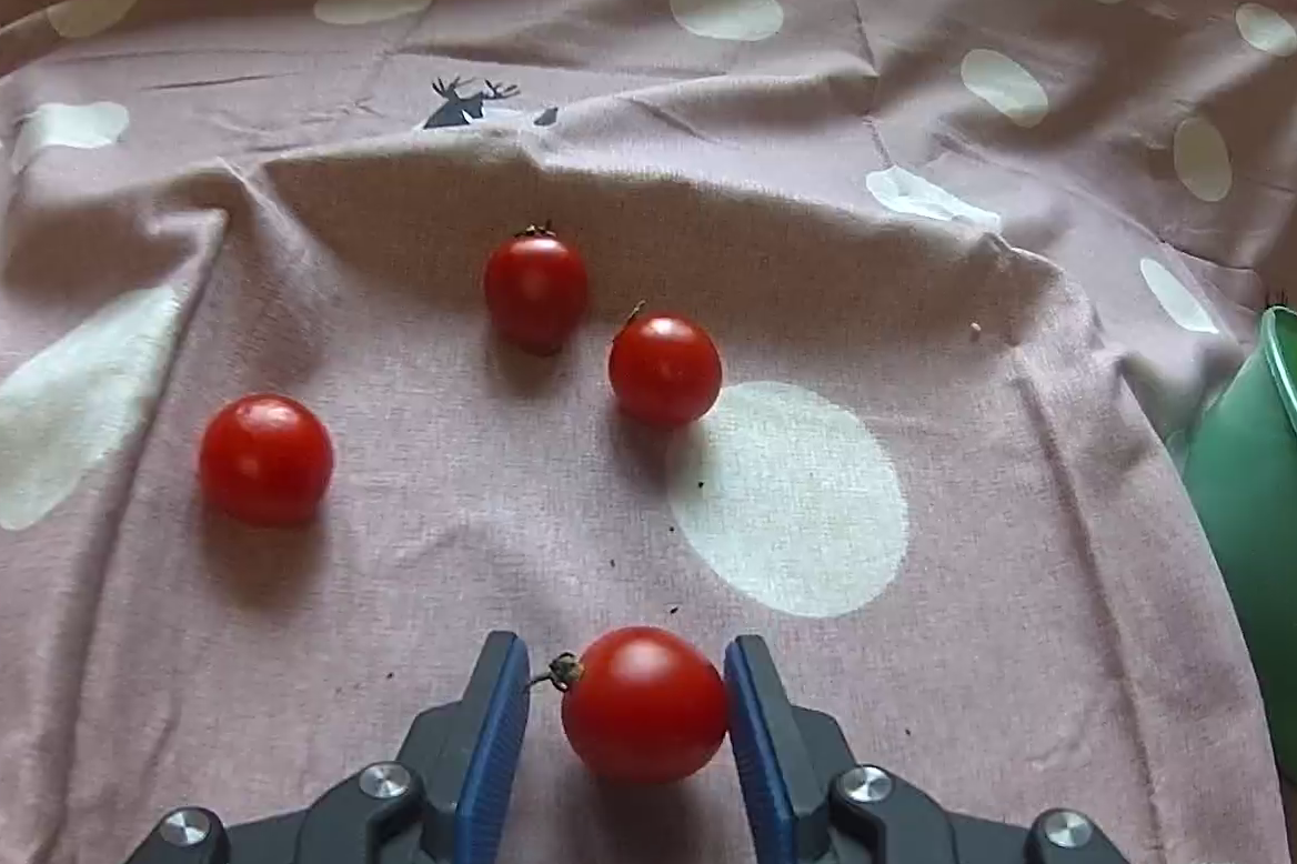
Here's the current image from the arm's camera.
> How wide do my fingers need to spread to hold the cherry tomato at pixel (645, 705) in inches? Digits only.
1.1
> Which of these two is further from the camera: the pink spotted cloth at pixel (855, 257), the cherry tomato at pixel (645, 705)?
pink spotted cloth
